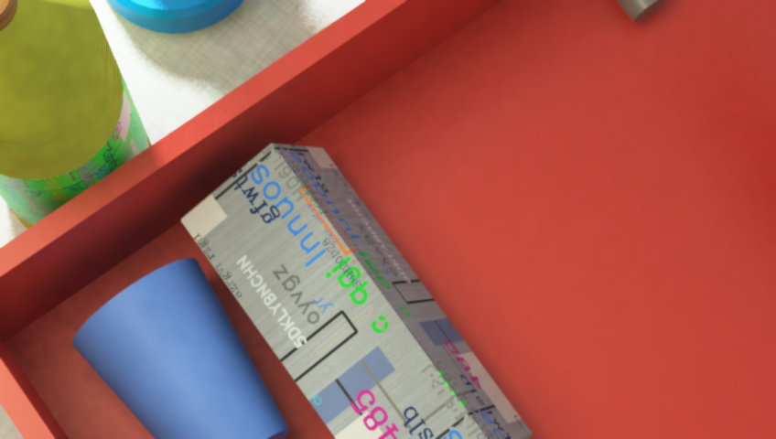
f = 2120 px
1. Please give distance of the point at (681, 193) from the point at (651, 335). Measure in cm.
8
2. Estimate the distance from the camera to the point at (716, 201). Measure in cm.
121
3. how far is it the point at (751, 34) to the point at (144, 67)
Measure in cm.
35
4. Report the point-to-point distance between the point at (716, 201) and the point at (13, 320). Measure in cm.
40
